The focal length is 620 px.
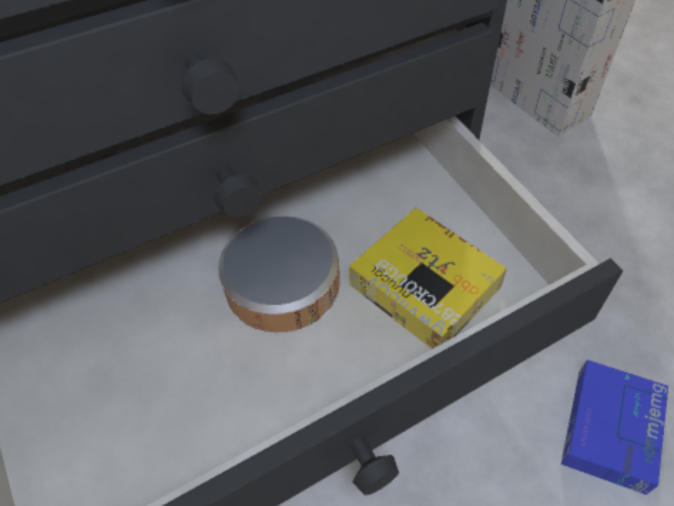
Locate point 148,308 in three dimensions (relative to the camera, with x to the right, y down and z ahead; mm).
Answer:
(-137, 41, 465)

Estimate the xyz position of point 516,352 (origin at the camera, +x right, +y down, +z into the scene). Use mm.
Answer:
(118, 66, 404)

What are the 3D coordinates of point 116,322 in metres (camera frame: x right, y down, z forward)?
(-0.158, 0.050, 0.459)

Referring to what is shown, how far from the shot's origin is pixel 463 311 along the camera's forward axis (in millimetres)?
421

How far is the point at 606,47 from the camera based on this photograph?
619 millimetres

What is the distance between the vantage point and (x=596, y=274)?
0.392m

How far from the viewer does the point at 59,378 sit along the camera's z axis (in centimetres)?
43.5

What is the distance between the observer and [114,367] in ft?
1.437

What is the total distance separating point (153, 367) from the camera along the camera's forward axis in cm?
43.7

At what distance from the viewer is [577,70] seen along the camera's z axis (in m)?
0.621

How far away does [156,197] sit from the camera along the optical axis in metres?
0.377

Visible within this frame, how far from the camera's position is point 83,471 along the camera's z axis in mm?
396
